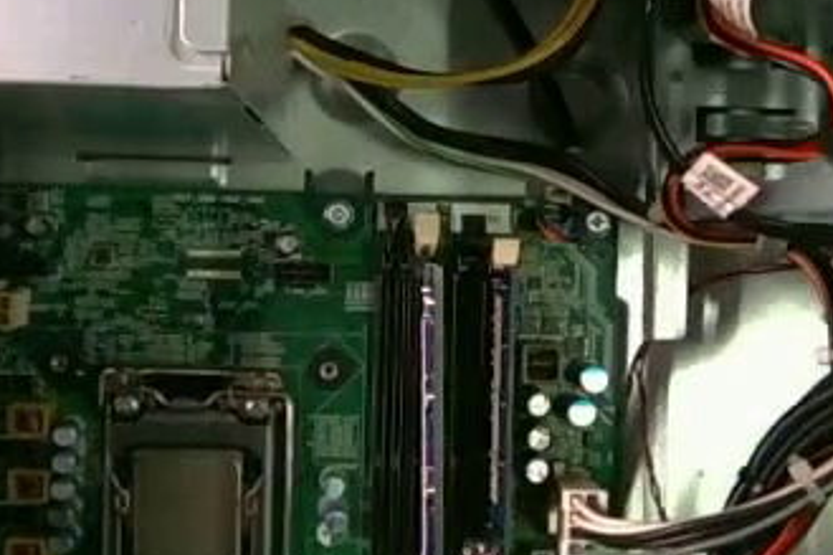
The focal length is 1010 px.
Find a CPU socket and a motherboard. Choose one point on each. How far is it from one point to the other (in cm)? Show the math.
CPU socket: at (198, 442), depth ≈ 27.4 cm
Motherboard: at (74, 424), depth ≈ 27.5 cm
Gap across the image ≈ 3.5 cm
Depth gap = 27.5 - 27.4 = 0.1 cm
Distance = √(gap across the image² + depth gap²) = √(3.5² + 0.1²) = 3.5 cm
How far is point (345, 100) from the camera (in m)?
0.293
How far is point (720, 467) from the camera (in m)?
0.298
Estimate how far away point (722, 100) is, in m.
0.290
